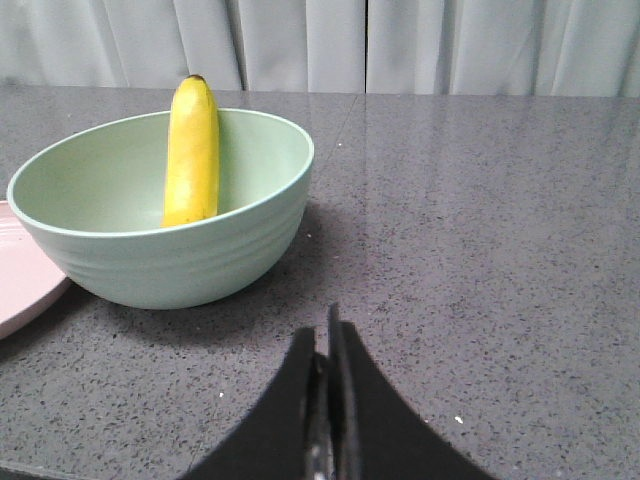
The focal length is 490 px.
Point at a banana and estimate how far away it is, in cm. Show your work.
Position in the image: (192, 185)
Opposite edges: (168, 150), (218, 153)
Size in the image = sqrt((218 - 168)^2 + (153 - 150)^2) = 50 px
Real size ≈ 3.7 cm
Depth = focal length * real size / size in the image = 490 * 3.7 / 50 = 36.3 cm
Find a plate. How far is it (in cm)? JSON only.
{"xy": [32, 282], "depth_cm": 37.6}
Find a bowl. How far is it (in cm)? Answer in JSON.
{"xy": [87, 197], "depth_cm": 38.2}
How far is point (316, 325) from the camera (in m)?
0.33
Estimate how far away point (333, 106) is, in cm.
70.3
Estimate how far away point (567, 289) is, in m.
0.35
